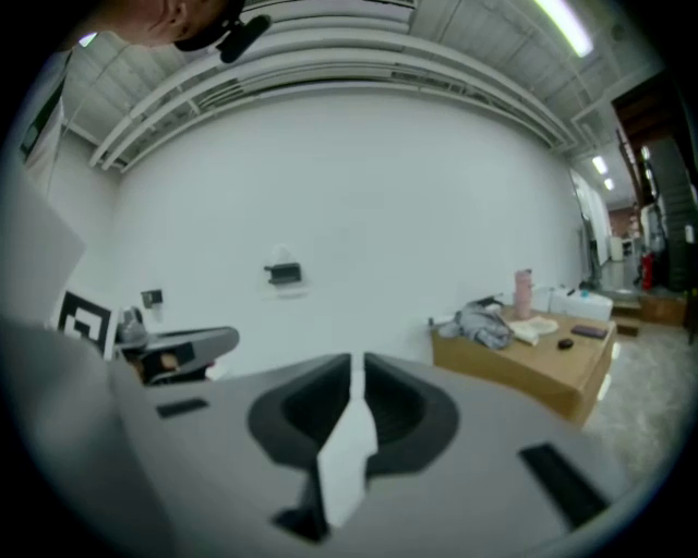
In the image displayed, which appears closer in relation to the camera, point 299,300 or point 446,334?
point 446,334

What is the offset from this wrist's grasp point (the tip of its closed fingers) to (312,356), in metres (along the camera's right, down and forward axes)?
(-0.232, 0.432, 0.776)

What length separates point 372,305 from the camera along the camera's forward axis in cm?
91.5

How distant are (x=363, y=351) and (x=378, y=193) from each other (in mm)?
953

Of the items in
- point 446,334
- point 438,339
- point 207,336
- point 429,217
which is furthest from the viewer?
point 429,217

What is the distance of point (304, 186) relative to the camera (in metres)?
0.894

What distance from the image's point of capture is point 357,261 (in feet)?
2.992

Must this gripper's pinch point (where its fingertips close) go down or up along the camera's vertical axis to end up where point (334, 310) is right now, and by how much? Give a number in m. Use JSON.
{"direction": "down", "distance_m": 0.148}

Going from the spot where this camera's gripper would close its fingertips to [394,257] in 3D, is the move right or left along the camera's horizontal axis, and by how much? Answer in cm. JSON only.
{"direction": "right", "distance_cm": 24.5}

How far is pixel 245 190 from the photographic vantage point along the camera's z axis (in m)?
0.863

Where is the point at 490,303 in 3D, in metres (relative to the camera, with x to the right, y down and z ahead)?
(0.924, 0.198, 0.906)

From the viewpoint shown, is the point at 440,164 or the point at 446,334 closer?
the point at 446,334

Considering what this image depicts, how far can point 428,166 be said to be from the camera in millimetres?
962

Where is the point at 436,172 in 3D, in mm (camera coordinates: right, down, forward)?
(585, -713, 967)

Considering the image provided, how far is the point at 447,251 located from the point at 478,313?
0.454 meters

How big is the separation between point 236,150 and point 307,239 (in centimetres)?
90.1

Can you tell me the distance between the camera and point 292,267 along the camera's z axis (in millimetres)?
876

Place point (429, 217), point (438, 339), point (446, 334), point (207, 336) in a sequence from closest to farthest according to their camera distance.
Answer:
point (207, 336) → point (446, 334) → point (438, 339) → point (429, 217)

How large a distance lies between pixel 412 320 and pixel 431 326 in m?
0.120

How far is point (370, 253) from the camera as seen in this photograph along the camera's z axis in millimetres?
918

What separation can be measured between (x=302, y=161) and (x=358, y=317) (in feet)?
3.357

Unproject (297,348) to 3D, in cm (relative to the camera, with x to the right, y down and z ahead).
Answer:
(-32.6, 43.1, 87.5)

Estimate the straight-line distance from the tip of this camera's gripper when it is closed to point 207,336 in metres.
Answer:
0.135

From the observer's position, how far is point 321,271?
89.6 centimetres

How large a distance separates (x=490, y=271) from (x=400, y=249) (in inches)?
28.79

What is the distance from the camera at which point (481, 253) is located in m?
0.983

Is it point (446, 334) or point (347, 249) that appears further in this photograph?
point (347, 249)
